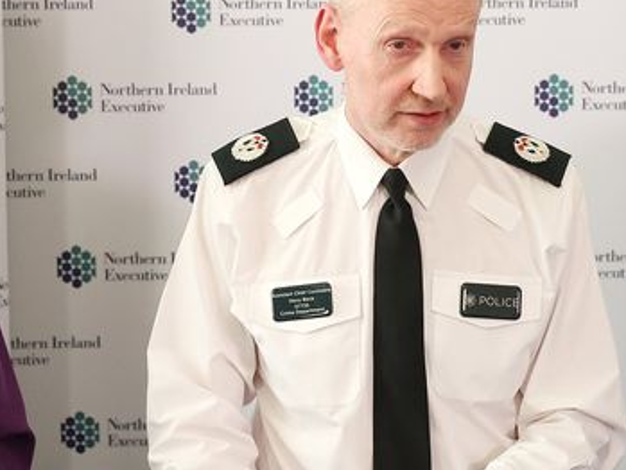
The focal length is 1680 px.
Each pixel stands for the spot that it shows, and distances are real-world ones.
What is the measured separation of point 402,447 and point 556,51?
1270 millimetres

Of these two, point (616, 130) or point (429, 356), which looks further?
point (616, 130)

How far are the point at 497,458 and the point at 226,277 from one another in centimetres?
52

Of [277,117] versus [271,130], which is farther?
[277,117]

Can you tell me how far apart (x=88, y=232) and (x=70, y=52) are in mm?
386

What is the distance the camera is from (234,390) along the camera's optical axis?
2.68 meters

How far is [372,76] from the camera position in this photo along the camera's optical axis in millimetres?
2596

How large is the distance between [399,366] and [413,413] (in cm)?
8

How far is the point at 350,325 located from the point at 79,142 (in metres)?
1.17

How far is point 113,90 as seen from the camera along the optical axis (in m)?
3.63

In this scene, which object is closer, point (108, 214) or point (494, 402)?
point (494, 402)

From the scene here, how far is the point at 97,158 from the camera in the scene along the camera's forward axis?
143 inches

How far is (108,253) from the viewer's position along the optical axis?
11.9ft

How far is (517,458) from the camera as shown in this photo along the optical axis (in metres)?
2.57

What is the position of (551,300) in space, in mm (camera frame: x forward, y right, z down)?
(2717, 389, 107)

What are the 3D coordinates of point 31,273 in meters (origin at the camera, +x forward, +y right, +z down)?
(3.65, -0.61, 0.08)

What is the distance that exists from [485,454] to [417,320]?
245 millimetres

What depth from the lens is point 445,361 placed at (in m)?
2.65

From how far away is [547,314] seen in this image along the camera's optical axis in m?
2.72

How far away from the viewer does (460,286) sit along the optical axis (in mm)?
2682

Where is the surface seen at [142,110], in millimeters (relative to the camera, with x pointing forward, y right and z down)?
(3624, -366, -268)
